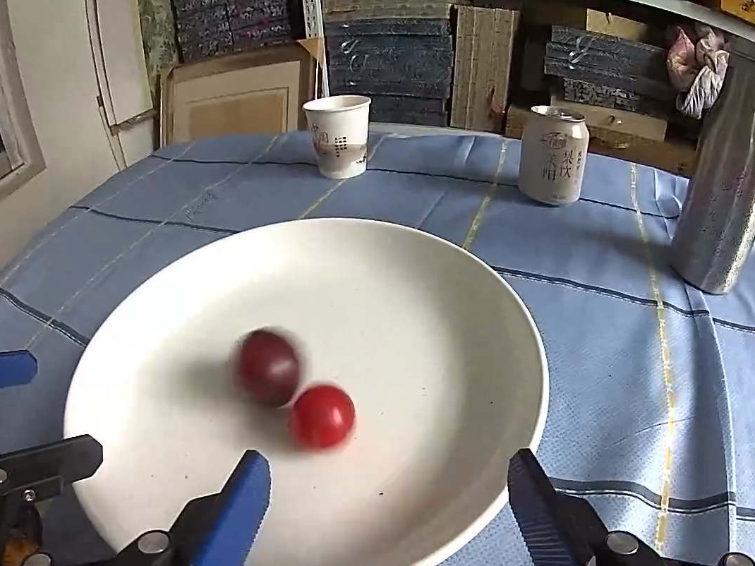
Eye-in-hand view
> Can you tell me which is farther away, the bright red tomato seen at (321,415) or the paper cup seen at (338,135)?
paper cup
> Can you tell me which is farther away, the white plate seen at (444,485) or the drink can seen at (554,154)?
drink can
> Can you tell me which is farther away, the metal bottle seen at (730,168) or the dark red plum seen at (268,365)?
metal bottle
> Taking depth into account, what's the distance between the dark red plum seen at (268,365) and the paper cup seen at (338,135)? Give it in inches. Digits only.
12.4
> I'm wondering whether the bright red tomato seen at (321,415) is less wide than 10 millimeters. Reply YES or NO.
NO.
